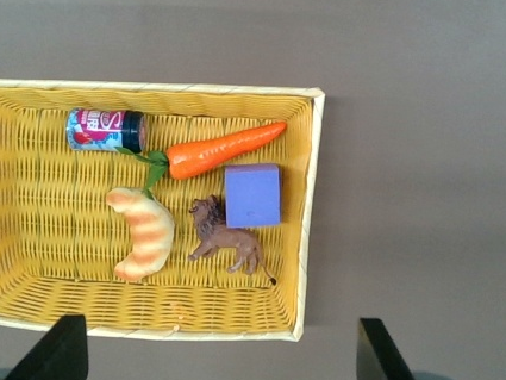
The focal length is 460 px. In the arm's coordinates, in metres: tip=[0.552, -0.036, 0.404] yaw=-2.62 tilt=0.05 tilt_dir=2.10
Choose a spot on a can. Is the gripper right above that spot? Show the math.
Can: pixel (92, 129)
Where the gripper would land: (245, 154)
Offset right in the image ≈ -0.166 m
Offset up in the image ≈ 0.037 m
Image right, in the arm's axes = (cos(yaw), sin(yaw)) = (cos(-2.62), sin(-2.62)) = (-0.867, -0.498)
Image up, in the arm's axes = (-sin(yaw), cos(yaw)) = (0.498, -0.867)
Move = offset right * image right + offset up * image up = -0.166 * (-0.867, -0.498) + 0.037 * (0.498, -0.867) = (0.162, 0.051) m
New position = tip + move = (0.552, -0.036) + (0.162, 0.051) = (0.714, 0.015) m
Length of the move = sqrt(0.162^2 + 0.051^2) = 0.170 m
Lined up (within 0.02 m)? 0.170 >= 0.02, so no
